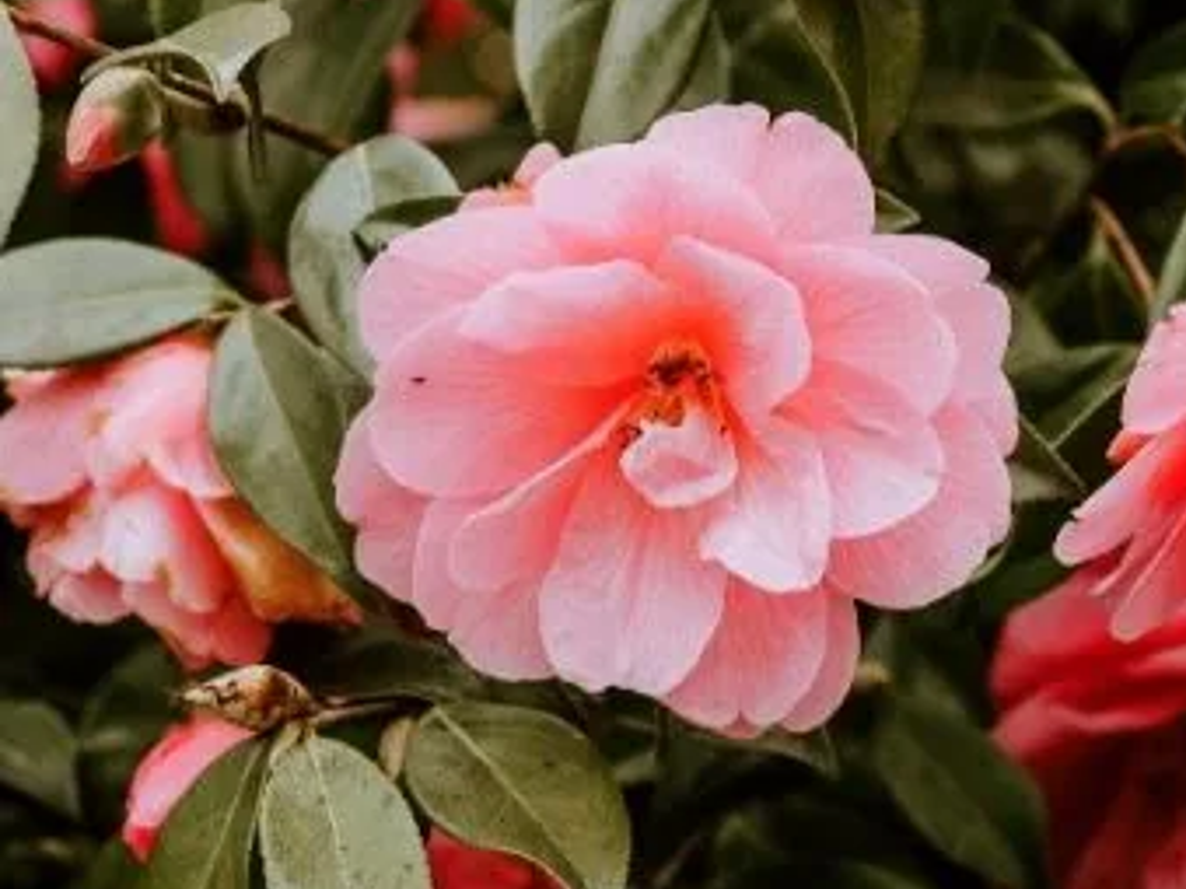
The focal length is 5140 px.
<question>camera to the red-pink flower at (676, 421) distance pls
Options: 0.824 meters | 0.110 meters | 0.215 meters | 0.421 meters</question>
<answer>0.824 meters</answer>
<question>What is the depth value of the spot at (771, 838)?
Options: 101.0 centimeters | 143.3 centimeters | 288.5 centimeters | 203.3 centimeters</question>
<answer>101.0 centimeters</answer>
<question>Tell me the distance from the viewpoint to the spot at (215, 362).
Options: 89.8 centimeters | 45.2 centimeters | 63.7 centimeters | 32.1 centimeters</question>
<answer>89.8 centimeters</answer>
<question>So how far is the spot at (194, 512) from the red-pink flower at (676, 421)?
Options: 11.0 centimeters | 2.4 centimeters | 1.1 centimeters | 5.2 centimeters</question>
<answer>11.0 centimeters</answer>
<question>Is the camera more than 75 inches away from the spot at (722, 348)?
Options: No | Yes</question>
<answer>No</answer>
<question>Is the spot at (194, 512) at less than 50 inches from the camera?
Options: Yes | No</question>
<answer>Yes</answer>
